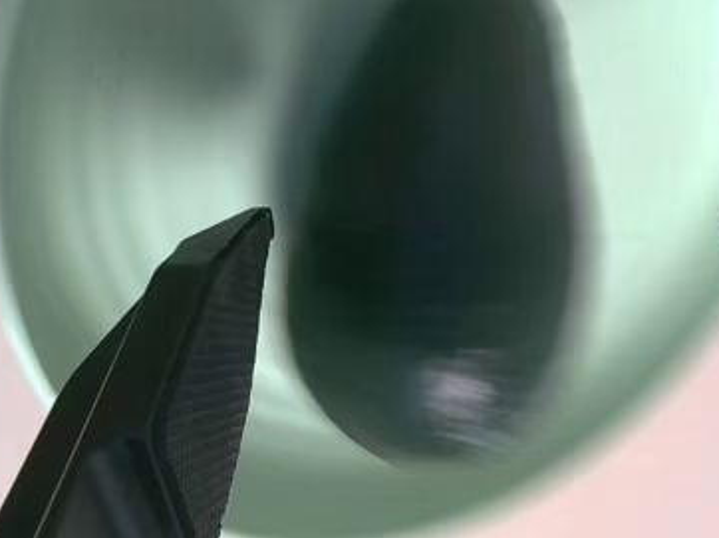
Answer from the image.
depth reading for the spot at (177, 274):
10.3cm
depth offset the spot at (247, 30) relative to the spot at (126, 342):
4.5cm
the spot at (571, 481) / the spot at (151, 74) distance:
17.9cm
farther target (the spot at (638, 314), the spot at (571, 481)):
the spot at (571, 481)
the spot at (614, 106) camera range:
17.4cm
